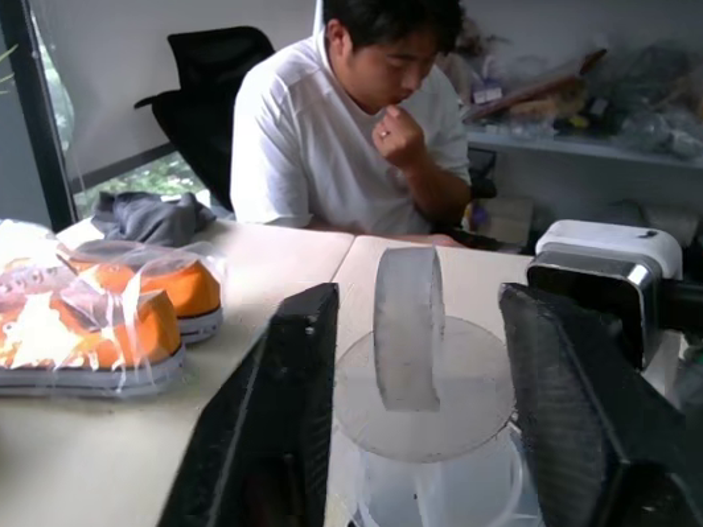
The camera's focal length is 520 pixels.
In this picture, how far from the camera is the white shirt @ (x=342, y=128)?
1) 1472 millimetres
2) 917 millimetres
2
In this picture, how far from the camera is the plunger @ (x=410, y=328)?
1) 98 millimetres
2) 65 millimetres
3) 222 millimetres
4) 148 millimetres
1
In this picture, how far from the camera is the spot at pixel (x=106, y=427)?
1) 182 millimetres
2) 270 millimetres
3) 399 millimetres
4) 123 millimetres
3
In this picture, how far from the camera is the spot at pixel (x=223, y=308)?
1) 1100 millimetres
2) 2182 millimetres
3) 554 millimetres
3
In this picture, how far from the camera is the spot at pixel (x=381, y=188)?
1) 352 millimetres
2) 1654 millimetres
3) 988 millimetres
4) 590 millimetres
3
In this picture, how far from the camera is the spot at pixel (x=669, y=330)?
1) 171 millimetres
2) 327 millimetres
1
